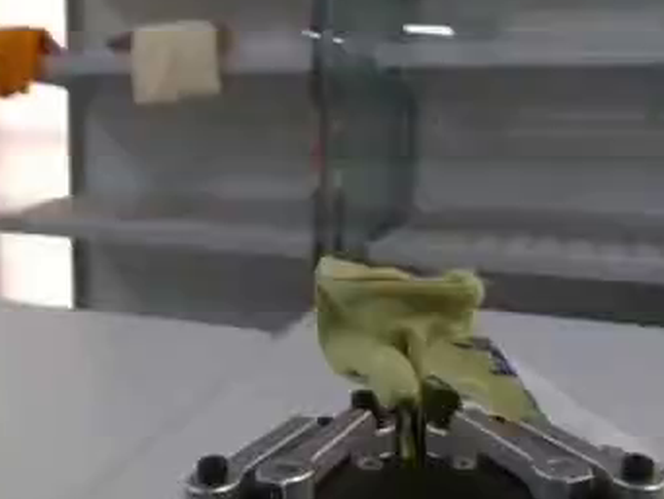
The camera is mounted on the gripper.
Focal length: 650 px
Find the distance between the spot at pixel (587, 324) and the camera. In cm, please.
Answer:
60.2
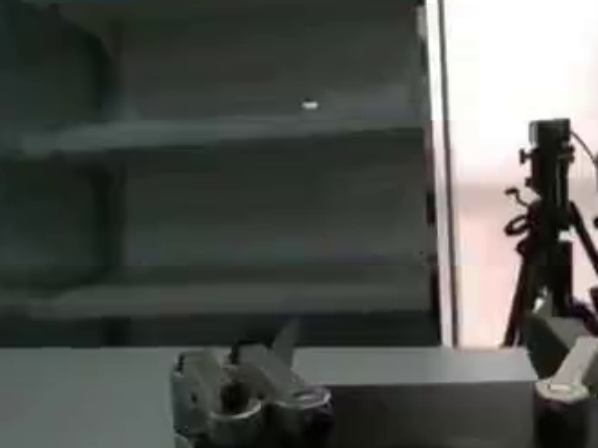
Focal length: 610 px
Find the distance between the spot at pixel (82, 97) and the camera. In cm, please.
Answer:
165.8
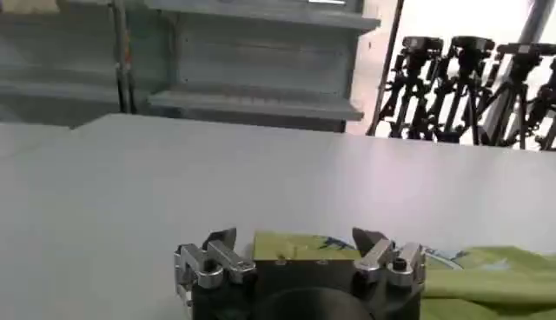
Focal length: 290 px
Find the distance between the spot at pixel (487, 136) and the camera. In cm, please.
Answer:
150.9
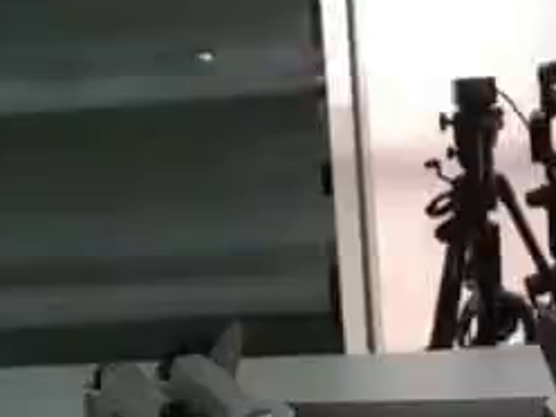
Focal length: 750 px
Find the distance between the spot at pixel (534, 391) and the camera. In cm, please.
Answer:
55.9
